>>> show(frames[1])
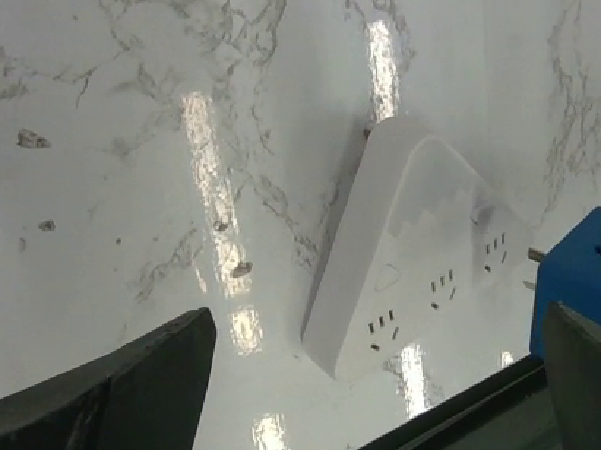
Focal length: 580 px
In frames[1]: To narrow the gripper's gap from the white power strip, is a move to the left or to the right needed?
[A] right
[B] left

A

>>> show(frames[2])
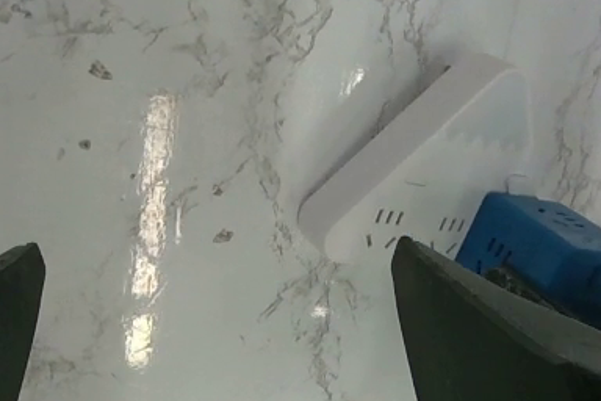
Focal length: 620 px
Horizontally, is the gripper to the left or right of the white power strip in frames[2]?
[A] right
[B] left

B

